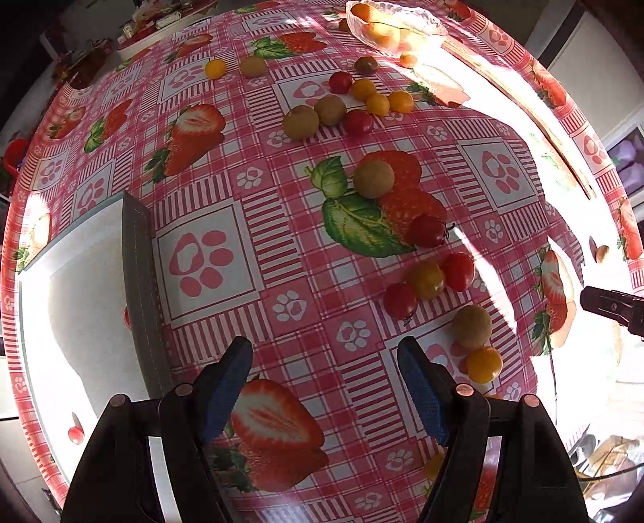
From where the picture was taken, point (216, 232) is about 0.150 m away.
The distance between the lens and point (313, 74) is 0.182 m.
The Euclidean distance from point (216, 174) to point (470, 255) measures 0.189 m.
